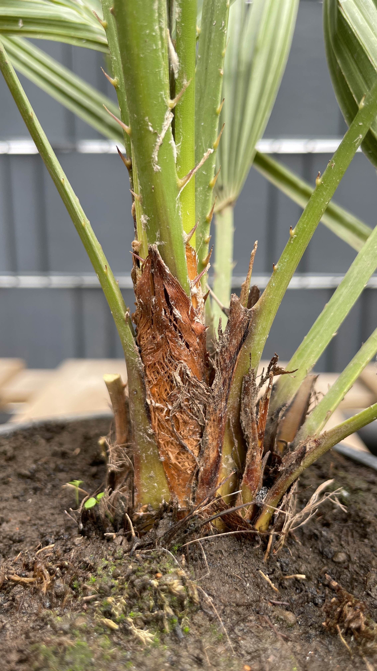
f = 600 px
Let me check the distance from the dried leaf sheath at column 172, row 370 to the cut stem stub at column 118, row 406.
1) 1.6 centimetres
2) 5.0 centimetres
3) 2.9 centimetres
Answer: 2
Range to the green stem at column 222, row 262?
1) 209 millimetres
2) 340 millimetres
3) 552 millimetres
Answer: 2
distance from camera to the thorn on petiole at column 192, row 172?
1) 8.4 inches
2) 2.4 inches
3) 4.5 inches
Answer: 1
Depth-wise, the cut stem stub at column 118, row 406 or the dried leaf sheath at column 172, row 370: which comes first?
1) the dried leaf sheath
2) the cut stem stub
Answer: 1
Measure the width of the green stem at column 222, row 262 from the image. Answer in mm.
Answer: 10 millimetres.
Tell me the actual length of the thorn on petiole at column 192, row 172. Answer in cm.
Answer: 2.1 centimetres.
